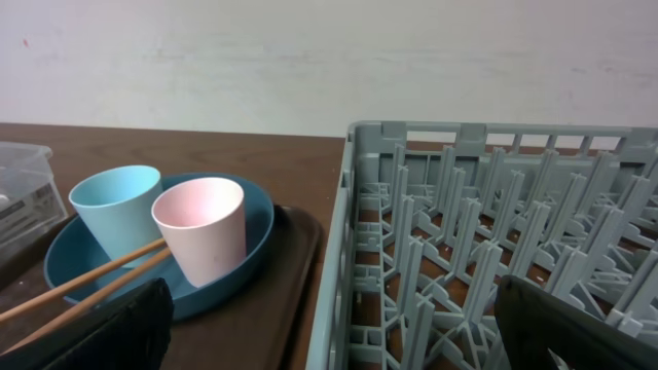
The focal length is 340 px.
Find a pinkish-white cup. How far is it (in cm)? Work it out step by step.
Pixel: (197, 211)
Edge pixels: (186, 182), (231, 268)
Size in pixels = sqrt((231 - 186)^2 + (268 - 182)^2) = 97 px
Physical size ≈ 9.1 cm
Distance = focal length * physical size / size in pixels = 340 * 9.1 / 97 = 31.9 cm
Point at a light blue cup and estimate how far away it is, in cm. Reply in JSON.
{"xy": [126, 224], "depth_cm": 29.2}
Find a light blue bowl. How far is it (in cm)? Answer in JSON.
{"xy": [76, 255], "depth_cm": 31.3}
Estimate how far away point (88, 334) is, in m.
0.064
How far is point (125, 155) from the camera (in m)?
0.564
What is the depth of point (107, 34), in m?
0.587
